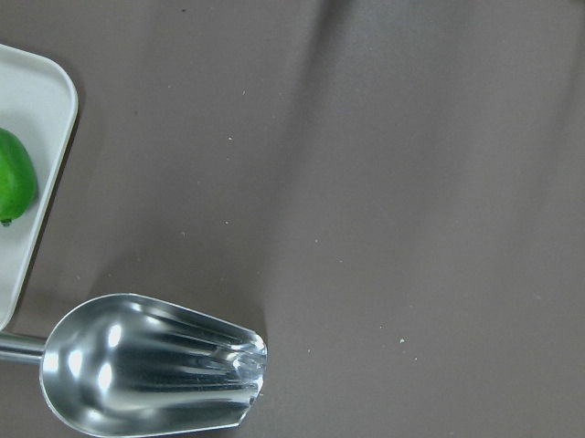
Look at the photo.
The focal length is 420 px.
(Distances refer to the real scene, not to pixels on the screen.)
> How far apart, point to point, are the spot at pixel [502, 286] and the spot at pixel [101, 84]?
around 0.343 metres
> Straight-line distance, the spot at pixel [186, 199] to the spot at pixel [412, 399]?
around 0.230 metres
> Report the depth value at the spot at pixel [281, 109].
around 0.323 metres
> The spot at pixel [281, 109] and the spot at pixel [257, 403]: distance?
around 0.225 metres
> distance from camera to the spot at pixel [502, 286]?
around 0.323 metres
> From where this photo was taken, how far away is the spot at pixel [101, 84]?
around 0.322 metres
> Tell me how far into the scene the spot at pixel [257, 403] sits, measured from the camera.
around 0.321 metres
